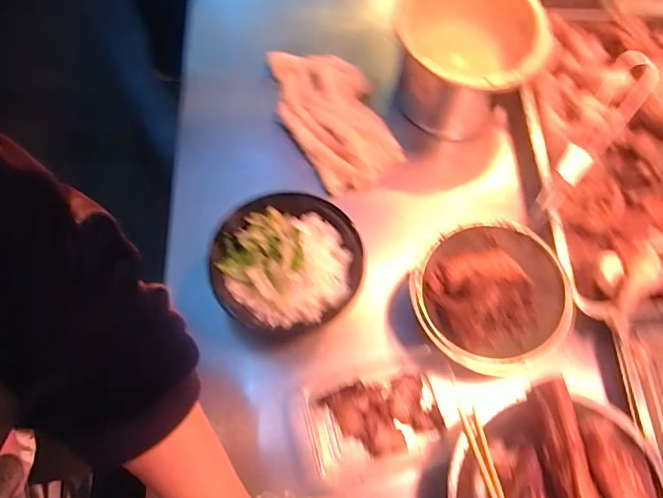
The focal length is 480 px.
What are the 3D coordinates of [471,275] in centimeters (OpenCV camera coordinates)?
(15.9, 3.2, 53.0)

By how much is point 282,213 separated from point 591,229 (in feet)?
1.30

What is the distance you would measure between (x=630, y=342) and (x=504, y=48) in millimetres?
415

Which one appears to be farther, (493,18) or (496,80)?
(493,18)

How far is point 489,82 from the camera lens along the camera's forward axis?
0.59 m

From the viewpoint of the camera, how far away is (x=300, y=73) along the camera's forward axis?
2.357 ft

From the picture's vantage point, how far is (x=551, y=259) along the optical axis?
1.829 ft

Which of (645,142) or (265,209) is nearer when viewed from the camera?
(265,209)

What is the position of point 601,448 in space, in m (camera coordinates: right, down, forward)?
(0.254, 0.188, 0.420)

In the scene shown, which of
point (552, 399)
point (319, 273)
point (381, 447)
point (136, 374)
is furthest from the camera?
point (319, 273)

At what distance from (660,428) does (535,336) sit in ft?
0.56

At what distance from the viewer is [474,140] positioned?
2.322 feet

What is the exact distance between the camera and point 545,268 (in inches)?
22.03

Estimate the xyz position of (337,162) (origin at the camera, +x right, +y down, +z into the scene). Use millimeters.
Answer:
(10, -113, 648)

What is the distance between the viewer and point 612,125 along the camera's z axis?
2.034 feet

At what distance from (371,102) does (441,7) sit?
0.15 meters

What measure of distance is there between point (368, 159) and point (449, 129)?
132 mm

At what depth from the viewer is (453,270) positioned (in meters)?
0.54

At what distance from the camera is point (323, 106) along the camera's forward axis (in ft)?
2.22

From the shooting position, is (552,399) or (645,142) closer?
(552,399)

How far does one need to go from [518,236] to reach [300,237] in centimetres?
26.4

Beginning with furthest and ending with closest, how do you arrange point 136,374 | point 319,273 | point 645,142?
point 645,142 > point 319,273 > point 136,374

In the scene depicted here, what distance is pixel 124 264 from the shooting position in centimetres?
31.7
